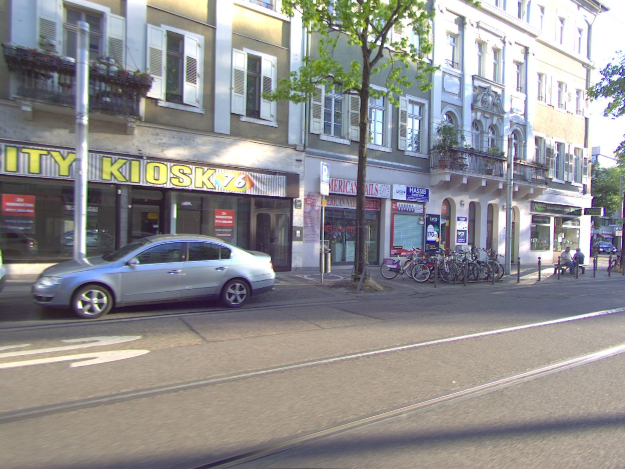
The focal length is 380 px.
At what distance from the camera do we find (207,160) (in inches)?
502

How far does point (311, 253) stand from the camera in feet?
50.3

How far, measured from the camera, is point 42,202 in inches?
611

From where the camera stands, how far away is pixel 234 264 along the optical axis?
8222 mm

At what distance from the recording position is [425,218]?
18694 millimetres

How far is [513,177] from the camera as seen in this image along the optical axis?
2070cm

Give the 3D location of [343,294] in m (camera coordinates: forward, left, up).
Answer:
(9.94, -0.80, -1.49)

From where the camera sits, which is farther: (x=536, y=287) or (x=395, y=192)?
(x=395, y=192)

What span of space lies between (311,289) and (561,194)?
74.1 ft

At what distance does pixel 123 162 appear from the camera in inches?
447

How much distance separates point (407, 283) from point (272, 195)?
5.66m

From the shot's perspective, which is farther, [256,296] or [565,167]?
[565,167]

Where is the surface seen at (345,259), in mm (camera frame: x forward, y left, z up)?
(16574, -1425, -1030)

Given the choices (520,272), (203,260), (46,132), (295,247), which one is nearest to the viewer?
(203,260)

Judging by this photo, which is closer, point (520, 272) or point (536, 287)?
point (536, 287)

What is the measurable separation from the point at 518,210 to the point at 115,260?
22.4 m

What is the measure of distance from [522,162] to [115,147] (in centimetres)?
1986

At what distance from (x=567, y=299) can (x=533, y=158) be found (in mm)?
14160

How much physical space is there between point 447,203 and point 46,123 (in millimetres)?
17141

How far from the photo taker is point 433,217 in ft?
62.4

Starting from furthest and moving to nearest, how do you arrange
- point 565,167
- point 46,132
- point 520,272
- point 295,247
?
point 565,167 → point 520,272 → point 295,247 → point 46,132

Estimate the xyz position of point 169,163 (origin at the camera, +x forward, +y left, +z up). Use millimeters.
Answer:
(11994, 4465, 2117)

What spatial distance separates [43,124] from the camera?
34.2ft
